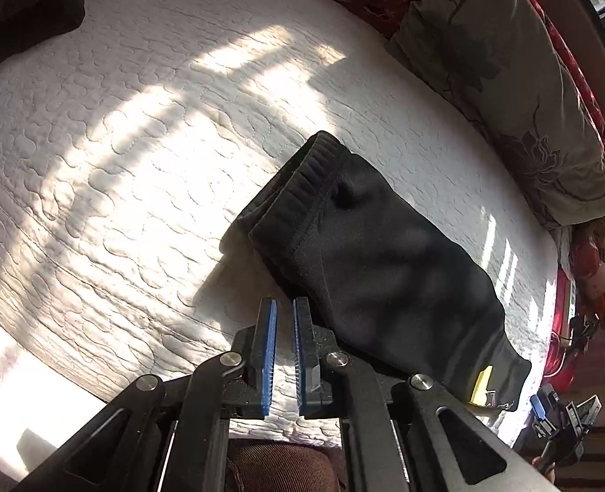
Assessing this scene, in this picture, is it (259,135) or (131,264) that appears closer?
(131,264)

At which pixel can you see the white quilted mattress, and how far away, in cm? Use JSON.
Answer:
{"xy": [120, 156], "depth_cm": 14.7}

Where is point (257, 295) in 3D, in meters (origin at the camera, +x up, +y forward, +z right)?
(-0.034, 0.182, -0.030)

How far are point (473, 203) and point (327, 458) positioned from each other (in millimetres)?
357

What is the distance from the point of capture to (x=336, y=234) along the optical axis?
187mm

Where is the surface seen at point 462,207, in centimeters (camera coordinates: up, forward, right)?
(4.7, 30.3, 20.4)

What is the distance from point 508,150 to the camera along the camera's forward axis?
412 mm

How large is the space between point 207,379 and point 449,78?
1.653ft

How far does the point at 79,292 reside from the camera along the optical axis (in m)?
0.139

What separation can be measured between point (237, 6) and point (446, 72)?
0.336m

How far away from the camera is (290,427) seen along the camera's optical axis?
0.648 feet

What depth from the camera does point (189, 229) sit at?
6.60 inches

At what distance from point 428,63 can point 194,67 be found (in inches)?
14.32

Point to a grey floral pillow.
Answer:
[501,90]

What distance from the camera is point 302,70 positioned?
238mm

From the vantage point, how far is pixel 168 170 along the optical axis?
0.163 m

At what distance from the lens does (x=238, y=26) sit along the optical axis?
21.7 cm

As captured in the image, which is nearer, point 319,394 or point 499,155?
point 319,394

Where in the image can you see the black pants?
(383, 262)

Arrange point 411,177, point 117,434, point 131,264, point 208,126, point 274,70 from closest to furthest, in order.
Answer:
point 117,434 < point 131,264 < point 208,126 < point 274,70 < point 411,177
